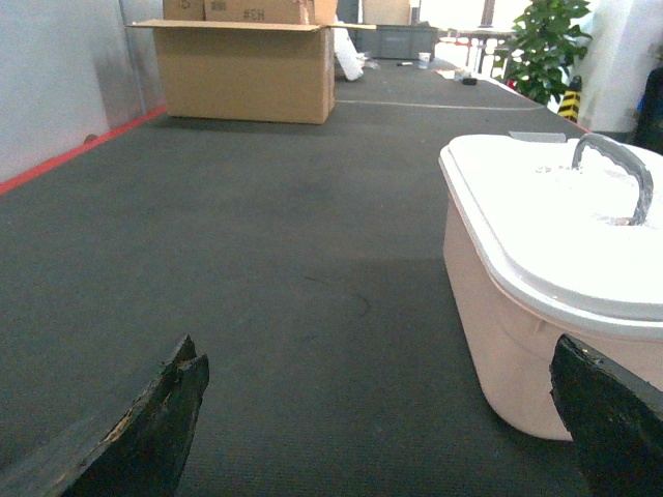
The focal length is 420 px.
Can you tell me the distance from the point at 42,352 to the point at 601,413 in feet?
1.522

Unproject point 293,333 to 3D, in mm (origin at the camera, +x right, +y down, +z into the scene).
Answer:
(-48, 77, 425)

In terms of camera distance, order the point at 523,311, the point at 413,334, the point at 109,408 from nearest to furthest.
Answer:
1. the point at 109,408
2. the point at 523,311
3. the point at 413,334

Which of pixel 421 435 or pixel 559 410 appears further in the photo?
pixel 421 435

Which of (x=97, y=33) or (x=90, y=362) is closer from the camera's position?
(x=90, y=362)

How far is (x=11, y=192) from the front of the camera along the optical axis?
2.373ft

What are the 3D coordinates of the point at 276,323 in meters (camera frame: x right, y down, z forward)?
(-0.068, 0.069, 0.439)

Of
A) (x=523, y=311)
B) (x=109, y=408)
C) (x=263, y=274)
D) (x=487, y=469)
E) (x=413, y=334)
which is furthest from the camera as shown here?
(x=263, y=274)

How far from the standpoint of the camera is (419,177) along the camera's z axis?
84.4cm

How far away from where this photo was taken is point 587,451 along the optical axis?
8.9 centimetres

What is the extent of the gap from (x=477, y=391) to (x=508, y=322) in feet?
0.355

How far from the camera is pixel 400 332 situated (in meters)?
0.429

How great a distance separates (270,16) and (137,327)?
950 millimetres

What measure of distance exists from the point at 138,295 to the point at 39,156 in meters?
0.594

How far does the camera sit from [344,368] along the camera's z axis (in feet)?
1.268

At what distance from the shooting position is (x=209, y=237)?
59.9 cm

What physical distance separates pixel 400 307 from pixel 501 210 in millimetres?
185

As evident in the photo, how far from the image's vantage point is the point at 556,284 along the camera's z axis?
233mm

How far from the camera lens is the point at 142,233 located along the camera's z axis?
1.992 feet

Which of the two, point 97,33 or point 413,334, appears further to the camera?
point 97,33

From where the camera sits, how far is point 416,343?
41.7 cm

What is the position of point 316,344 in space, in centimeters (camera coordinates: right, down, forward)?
(-2.4, 8.5, 41.3)

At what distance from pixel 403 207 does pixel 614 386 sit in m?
0.644
